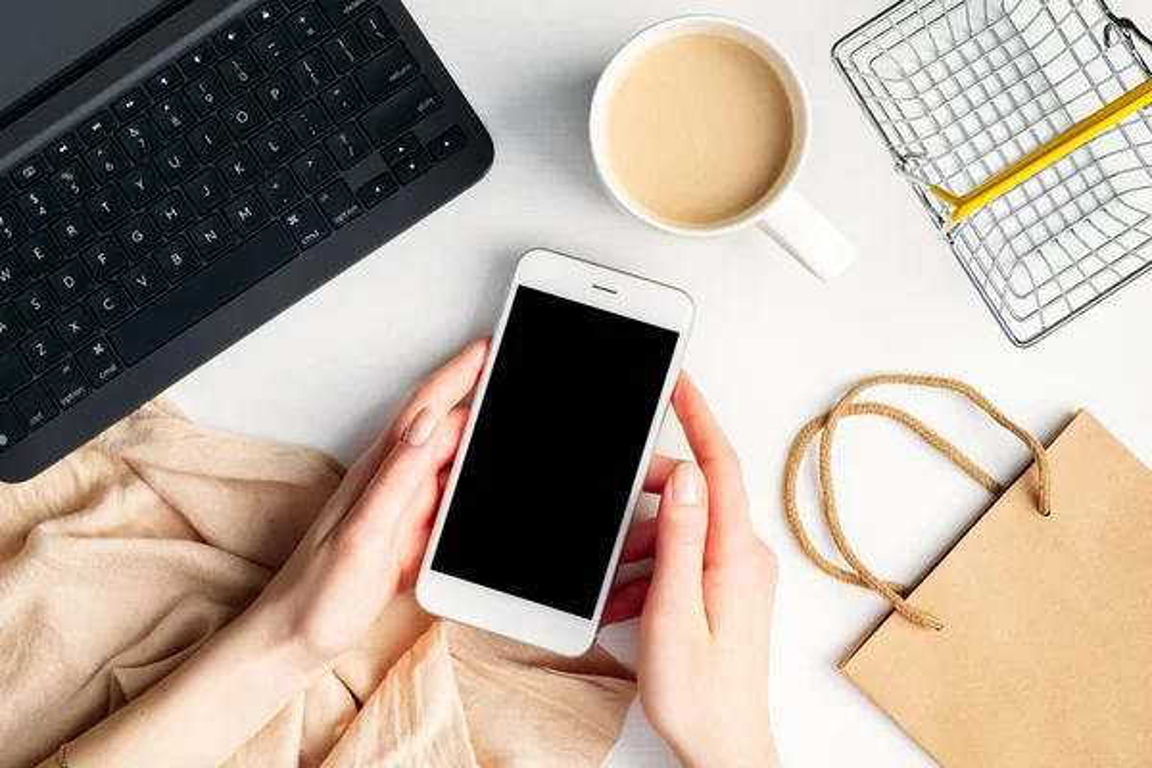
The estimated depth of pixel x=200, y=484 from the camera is 62.6 cm.
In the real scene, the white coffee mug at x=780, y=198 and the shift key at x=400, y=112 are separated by 15.3 cm, point to point.
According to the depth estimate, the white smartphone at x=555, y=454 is 60.7 cm from the camera.
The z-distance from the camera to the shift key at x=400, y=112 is 58.8 cm.
